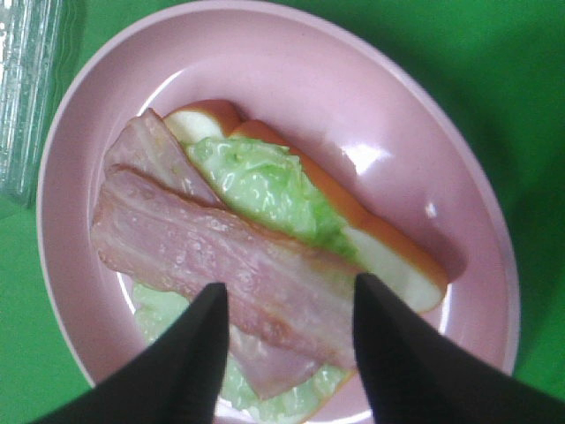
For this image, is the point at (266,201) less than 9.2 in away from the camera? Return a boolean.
True
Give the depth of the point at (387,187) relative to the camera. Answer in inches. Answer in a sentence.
Relative to the camera, the point at (387,187) sits at a depth of 7 in.
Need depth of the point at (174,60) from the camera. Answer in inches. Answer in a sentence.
The point at (174,60) appears at a camera distance of 7 in.
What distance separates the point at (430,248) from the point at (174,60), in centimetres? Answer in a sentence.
A straight line from the point at (430,248) to the point at (174,60) would be 13 cm long.
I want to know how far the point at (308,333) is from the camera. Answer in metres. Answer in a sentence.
The distance from the camera to the point at (308,333) is 0.17 m.
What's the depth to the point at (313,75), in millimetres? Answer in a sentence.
The camera sees the point at (313,75) at a depth of 168 mm.
